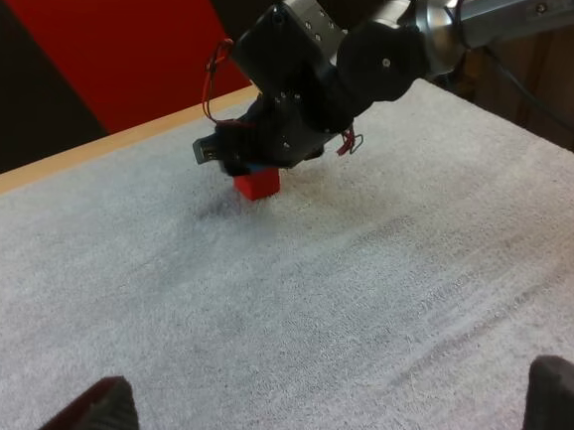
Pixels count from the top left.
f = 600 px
what's the gap in depth from the red cube located at column 256, row 183 to point column 560, row 84
A. 52.5 cm
B. 80.0 cm

B

point column 244, row 45 further than 90 cm from cam
A. No
B. Yes

A

Which is at less depth: point column 245, row 241 or point column 469, row 401?
A. point column 245, row 241
B. point column 469, row 401

B

From the camera's point of view, which is nearer: point column 567, row 59 or point column 205, row 62?
A. point column 205, row 62
B. point column 567, row 59

A

What depth would a depth sensor at the camera report for point column 335, row 206?
A. 141.4 cm
B. 305.7 cm
C. 65.4 cm

C

